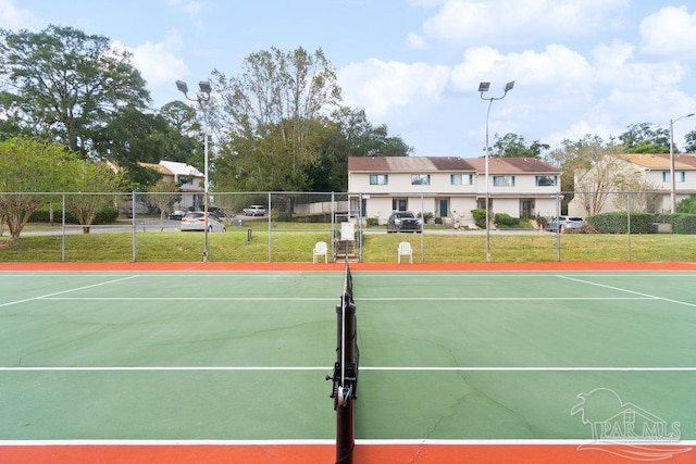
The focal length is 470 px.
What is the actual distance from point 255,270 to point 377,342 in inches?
445

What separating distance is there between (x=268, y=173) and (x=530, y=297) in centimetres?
3503

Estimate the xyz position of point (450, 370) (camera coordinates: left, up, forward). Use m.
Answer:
(-1.22, -1.64, 5.57)

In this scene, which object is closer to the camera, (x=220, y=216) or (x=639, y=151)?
(x=220, y=216)

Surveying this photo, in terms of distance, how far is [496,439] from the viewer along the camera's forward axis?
377 centimetres

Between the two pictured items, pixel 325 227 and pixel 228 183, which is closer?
pixel 325 227

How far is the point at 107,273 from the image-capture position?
1656 cm

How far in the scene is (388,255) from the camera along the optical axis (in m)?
21.0

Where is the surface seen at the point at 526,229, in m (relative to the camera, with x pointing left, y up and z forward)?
(-8.67, 0.11, 22.66)

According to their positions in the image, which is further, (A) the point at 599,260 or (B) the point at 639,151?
(B) the point at 639,151

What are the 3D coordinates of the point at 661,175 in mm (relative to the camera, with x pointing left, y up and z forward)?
(-32582, 5873, 48562)

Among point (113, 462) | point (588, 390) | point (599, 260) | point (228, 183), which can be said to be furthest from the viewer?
point (228, 183)

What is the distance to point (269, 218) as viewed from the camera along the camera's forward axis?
1950cm

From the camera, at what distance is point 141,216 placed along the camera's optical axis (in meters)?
23.0

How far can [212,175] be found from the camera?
156ft

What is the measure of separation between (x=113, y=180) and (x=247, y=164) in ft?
44.8

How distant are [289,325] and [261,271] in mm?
9453

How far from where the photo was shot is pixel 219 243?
21.5 metres

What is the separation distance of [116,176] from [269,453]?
34060mm

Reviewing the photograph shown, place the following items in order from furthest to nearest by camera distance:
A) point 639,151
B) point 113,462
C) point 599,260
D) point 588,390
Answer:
point 639,151
point 599,260
point 588,390
point 113,462

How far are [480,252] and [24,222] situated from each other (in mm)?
21062

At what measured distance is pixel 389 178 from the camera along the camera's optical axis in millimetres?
46062

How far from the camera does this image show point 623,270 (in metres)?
17.4
